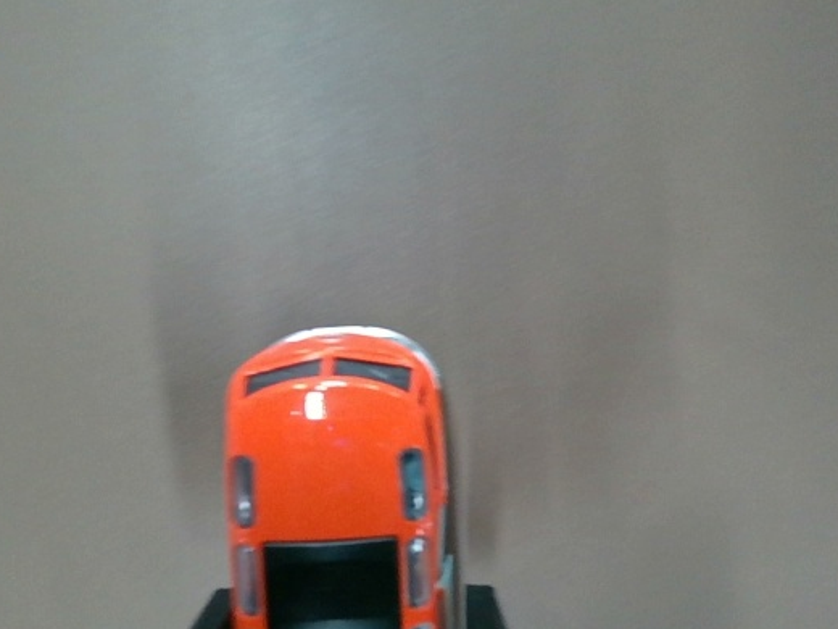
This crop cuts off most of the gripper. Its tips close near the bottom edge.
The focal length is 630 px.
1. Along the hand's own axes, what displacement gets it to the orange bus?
2 mm to the left, then 57 mm up, then 36 mm back.
